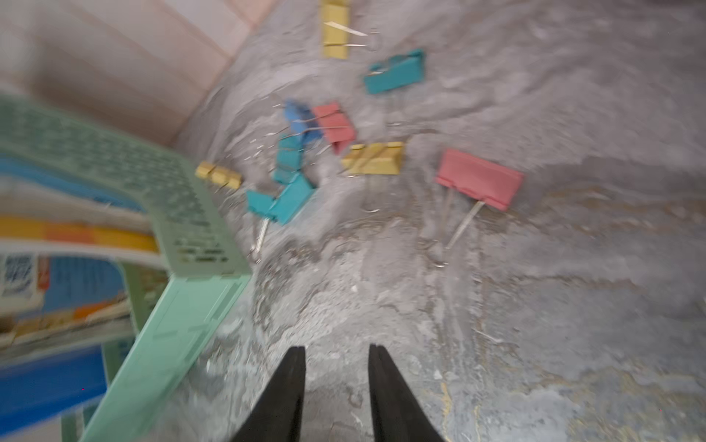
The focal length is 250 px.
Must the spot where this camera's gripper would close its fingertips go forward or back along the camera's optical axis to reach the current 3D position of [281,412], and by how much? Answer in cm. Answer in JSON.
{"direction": "back", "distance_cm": 3.4}

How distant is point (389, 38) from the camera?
244 millimetres

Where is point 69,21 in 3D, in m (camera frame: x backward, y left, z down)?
(-0.324, 0.355, -0.241)

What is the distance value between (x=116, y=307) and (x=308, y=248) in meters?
0.222

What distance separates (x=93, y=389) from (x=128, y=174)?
0.230 m

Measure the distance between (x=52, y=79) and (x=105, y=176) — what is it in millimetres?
251

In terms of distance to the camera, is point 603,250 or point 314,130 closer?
point 603,250

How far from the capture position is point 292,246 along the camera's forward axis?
0.898 feet

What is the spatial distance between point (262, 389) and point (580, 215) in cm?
31.3

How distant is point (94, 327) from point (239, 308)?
0.139 meters

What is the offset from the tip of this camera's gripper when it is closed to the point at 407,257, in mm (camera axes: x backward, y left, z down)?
(-110, -57, -20)

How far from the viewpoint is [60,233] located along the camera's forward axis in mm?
199

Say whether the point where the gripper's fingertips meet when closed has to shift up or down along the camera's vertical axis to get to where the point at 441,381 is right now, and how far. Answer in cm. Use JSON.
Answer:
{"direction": "down", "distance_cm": 6.1}

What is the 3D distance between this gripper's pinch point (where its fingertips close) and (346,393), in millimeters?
154

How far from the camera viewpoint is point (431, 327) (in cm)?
18.9

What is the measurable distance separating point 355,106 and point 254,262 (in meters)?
0.204

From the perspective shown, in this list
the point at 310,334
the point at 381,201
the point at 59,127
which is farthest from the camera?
the point at 59,127

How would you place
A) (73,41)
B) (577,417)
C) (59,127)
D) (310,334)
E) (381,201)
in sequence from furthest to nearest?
(73,41)
(59,127)
(310,334)
(381,201)
(577,417)

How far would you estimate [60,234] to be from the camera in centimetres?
19.7

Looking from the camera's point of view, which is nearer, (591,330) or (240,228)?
(591,330)

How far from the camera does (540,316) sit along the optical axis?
0.156m

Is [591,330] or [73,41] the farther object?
[73,41]

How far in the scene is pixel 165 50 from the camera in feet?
1.259

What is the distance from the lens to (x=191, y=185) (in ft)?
1.193

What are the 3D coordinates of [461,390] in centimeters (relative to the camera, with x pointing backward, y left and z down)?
(-17.2, -8.6, 11.3)

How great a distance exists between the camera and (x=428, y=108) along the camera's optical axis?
214mm

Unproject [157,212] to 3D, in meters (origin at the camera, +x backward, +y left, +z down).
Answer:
(-0.276, 0.202, -0.006)
